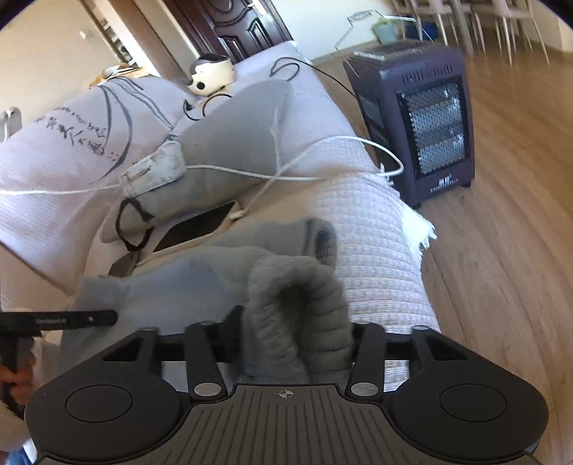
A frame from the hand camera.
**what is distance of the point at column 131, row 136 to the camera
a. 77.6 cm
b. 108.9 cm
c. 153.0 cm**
a.

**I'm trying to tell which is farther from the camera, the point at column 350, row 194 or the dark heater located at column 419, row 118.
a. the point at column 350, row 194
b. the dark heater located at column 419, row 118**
b.

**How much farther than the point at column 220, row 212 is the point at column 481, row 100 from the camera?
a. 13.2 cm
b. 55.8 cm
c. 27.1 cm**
b.

